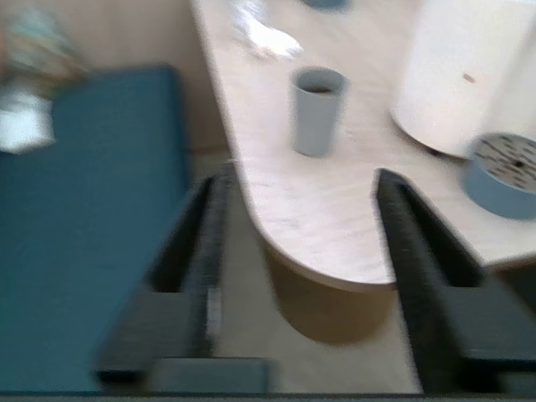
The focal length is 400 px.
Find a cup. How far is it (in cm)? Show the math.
Location: (317, 112)
Endpoints: (306, 156), (322, 67)
Size in pixels = sqrt((322 - 306)^2 + (156 - 67)^2) = 90 px
Real size: about 13.1 cm
Depth = focal length * real size / size in pixels = 400 * 13.1 / 90 = 58.2 cm
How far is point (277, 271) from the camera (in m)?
1.33
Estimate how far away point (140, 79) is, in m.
1.37
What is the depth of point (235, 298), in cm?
122.5
